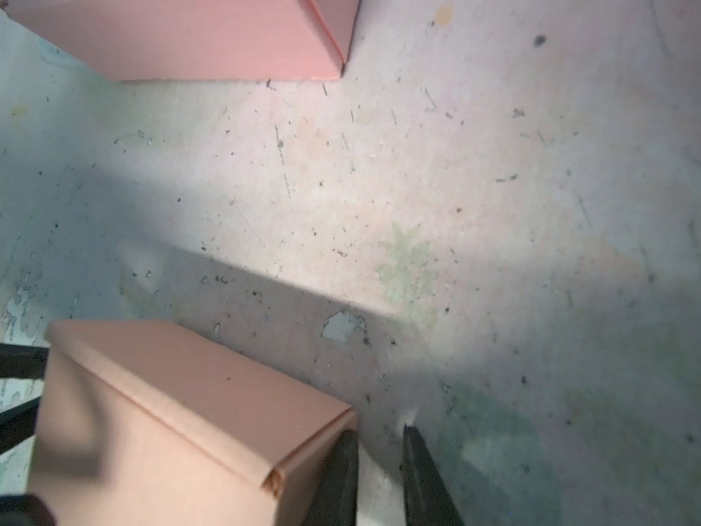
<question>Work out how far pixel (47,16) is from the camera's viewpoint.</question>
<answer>Approximately 13.8 cm.</answer>
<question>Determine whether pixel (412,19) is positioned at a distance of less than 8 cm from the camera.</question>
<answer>No.</answer>
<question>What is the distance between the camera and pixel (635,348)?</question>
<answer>Estimated at 7.1 cm.</answer>
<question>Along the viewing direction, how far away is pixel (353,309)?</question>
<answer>The depth is 10.7 cm.</answer>
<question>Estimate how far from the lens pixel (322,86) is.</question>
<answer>Estimated at 12.1 cm.</answer>
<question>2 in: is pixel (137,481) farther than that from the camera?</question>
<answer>Yes.</answer>
